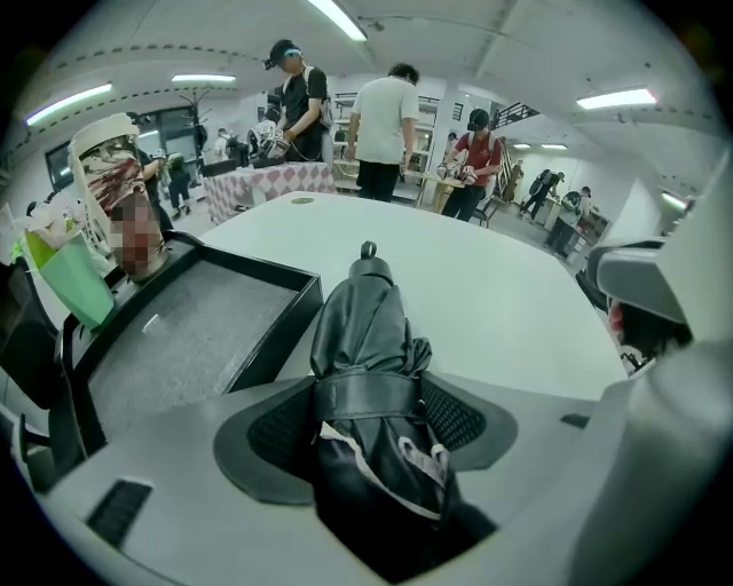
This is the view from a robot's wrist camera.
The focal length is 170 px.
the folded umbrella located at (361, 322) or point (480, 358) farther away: point (480, 358)
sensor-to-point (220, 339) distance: 11.0 cm
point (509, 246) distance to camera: 33.1 cm
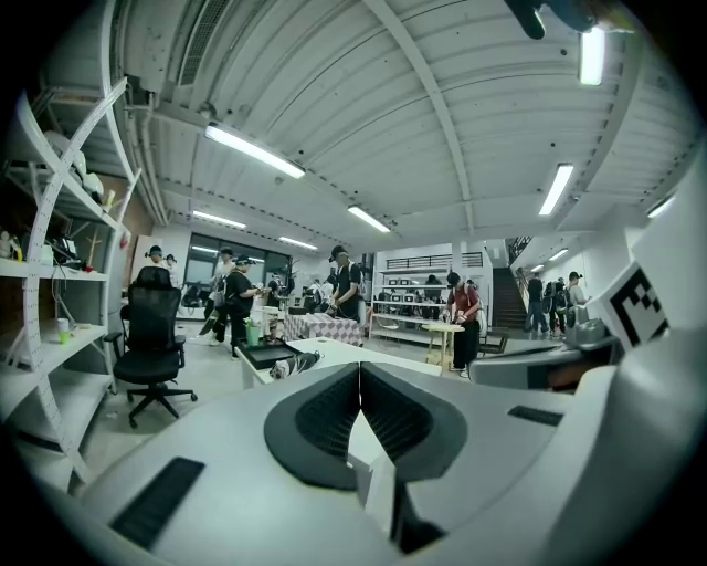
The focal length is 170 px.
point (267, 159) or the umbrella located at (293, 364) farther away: point (267, 159)
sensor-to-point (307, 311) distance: 230.6 cm
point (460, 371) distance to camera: 209.9 cm
